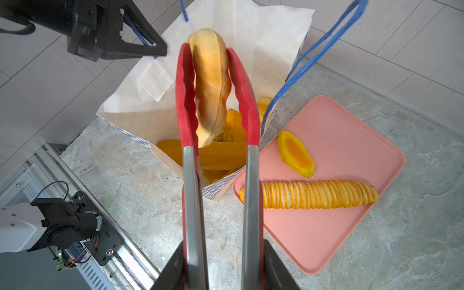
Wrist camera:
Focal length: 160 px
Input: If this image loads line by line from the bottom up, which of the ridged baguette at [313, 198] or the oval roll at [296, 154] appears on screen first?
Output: The ridged baguette
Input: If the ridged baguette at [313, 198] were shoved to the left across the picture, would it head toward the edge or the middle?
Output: The middle
